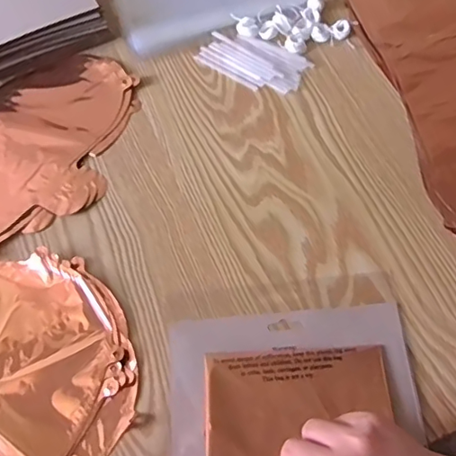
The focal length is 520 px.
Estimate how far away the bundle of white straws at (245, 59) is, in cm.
54.3
